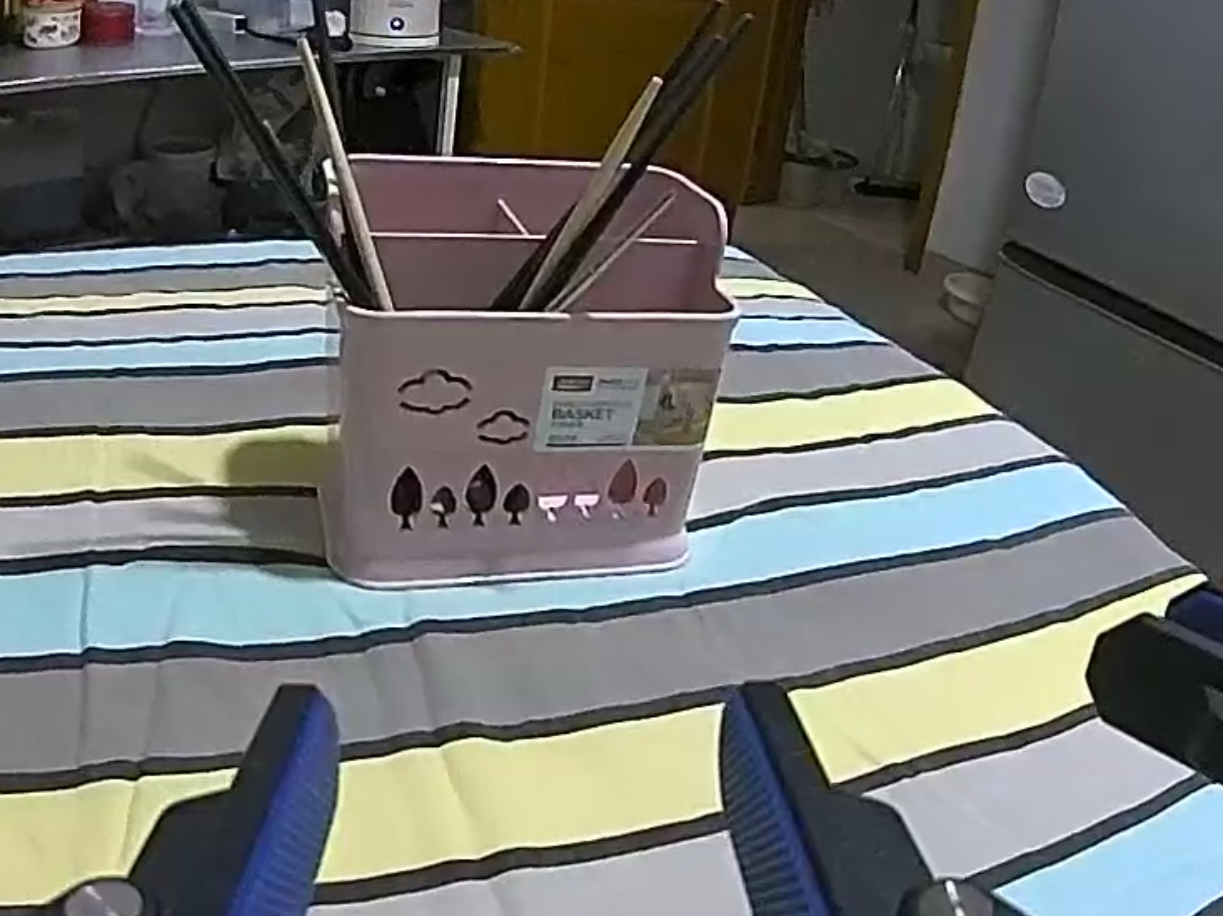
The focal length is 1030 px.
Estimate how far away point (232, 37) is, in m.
1.52
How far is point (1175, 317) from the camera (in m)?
1.11
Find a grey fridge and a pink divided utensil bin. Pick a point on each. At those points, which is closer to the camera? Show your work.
Grey fridge: pixel (1218, 152), depth ≈ 100.9 cm
Pink divided utensil bin: pixel (496, 446), depth ≈ 36.7 cm
Comparison: 36.7 < 100.9
Closer: pink divided utensil bin
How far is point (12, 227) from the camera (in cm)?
150.2
